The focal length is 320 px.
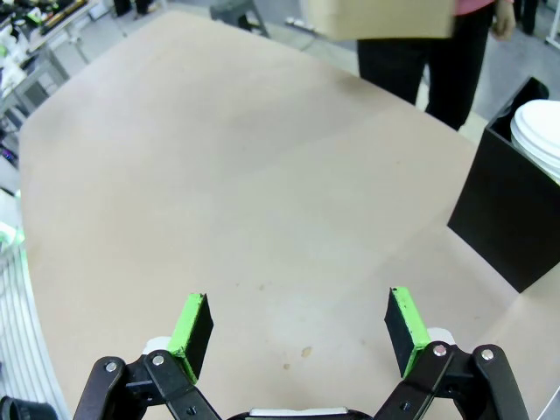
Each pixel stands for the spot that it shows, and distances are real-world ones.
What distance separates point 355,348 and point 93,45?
4.605 metres

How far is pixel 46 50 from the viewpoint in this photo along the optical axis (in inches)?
65.85

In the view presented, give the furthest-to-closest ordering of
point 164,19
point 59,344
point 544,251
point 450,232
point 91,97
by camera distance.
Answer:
point 164,19, point 91,97, point 59,344, point 450,232, point 544,251

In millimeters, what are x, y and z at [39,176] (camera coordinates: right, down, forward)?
(-503, -84, 533)

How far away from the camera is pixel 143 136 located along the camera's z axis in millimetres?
493

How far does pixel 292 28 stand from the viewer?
2.312 meters

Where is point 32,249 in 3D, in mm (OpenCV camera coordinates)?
(-425, 57, 431)

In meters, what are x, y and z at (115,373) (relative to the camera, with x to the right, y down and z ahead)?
(-0.051, 0.048, 0.081)

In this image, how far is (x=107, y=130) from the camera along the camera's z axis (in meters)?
0.534

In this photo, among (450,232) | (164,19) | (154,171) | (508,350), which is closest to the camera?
(508,350)

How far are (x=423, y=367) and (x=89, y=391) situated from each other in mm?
100

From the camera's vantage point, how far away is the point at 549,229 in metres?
0.177

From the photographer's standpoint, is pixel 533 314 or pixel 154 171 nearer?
pixel 533 314

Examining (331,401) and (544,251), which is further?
(331,401)

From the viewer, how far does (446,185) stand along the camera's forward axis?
0.327 meters

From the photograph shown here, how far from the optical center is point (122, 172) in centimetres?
45.9

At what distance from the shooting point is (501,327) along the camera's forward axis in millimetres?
238

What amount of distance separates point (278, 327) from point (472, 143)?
0.319 m

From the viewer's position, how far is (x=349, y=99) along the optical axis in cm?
42.7

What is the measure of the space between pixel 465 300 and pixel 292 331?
0.555ft

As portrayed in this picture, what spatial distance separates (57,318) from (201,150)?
12.62 inches

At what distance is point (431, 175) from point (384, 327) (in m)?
0.182

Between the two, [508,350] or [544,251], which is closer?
[544,251]
